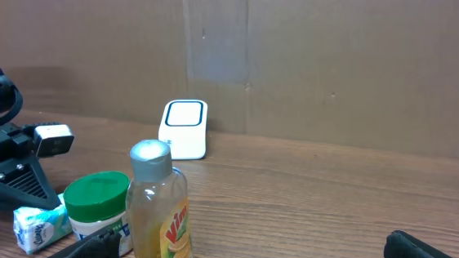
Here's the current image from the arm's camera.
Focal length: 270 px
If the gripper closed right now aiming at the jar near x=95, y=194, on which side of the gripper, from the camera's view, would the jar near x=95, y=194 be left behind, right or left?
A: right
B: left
B
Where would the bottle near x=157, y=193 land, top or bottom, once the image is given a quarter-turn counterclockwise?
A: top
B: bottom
B
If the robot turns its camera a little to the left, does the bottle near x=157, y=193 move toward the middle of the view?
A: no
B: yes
B
